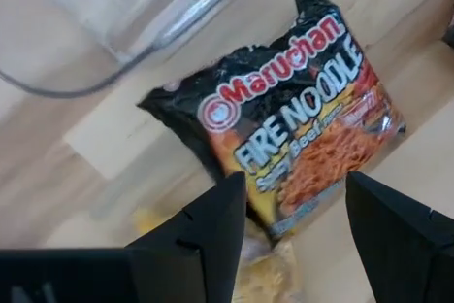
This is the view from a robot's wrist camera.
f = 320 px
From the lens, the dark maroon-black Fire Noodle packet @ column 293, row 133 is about 0.19 meters away.
